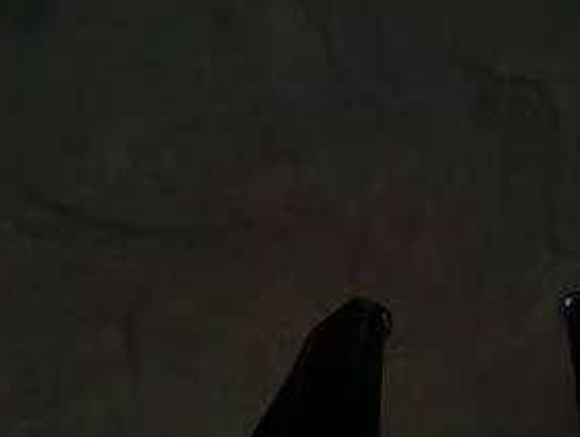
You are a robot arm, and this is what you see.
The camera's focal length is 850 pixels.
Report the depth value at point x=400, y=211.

25.2 centimeters.

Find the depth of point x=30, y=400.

Around 22.8 centimeters.

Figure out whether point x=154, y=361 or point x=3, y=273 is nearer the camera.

I'd say point x=3, y=273.

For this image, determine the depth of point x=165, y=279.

Around 22.4 centimeters.

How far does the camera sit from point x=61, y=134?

It's about 18.3 centimeters away.

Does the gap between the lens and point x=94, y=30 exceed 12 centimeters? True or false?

true

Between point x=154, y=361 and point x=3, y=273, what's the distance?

I'd say 5.8 centimeters.

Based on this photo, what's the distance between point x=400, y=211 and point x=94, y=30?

That's roughly 11.3 centimeters.

